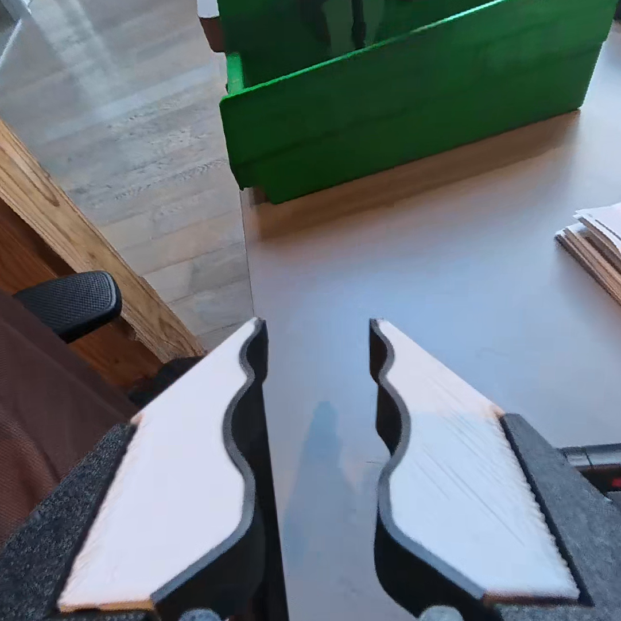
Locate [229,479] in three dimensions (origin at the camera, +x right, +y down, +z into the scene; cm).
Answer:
(-1.4, 3.0, 7.8)

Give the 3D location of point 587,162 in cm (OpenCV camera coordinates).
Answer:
(20.7, -10.6, 35.5)

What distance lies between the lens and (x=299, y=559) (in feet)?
0.766

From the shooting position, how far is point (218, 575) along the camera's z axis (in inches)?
2.48

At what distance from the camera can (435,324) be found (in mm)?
303

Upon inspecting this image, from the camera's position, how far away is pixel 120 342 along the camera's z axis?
2.981 feet

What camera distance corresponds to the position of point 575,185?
0.344 metres

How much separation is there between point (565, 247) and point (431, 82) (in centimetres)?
15.1

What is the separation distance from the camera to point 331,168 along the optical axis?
399 millimetres

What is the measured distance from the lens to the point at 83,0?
3.586 meters

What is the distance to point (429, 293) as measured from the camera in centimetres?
32.1

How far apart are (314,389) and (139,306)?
750 millimetres

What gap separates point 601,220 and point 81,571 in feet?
1.054

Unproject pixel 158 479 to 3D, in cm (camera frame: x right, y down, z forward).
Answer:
(-2.6, 3.0, 7.8)

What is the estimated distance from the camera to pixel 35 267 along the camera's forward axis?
0.754 meters

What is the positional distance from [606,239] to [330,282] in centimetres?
17.8
